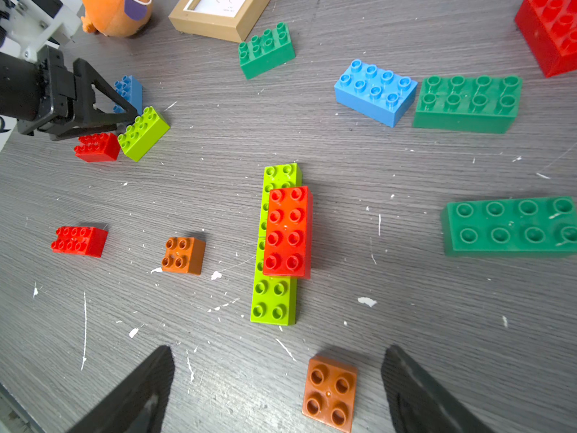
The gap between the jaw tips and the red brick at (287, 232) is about 9.5 cm.
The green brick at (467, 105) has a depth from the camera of 18.0 cm.
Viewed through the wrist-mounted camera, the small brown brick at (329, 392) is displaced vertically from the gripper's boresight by 7.6 cm down.
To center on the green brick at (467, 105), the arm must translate right.
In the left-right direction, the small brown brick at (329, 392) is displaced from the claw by 3.0 cm to the right.
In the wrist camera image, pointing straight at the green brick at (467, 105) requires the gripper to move up.
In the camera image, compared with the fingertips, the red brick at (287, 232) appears higher.
